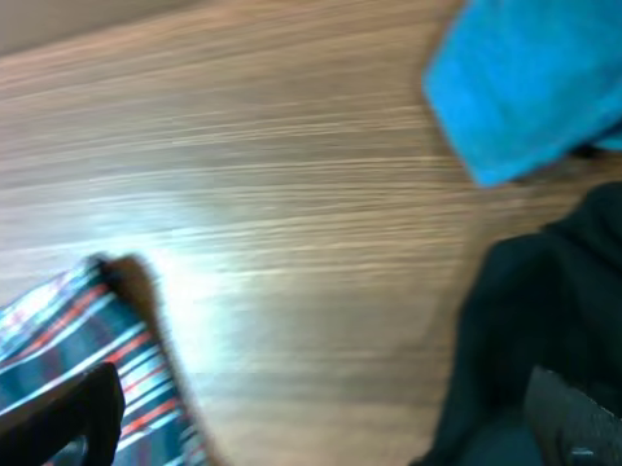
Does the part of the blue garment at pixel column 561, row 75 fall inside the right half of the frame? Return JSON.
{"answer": "yes"}
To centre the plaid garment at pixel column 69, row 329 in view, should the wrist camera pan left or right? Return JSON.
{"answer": "left"}
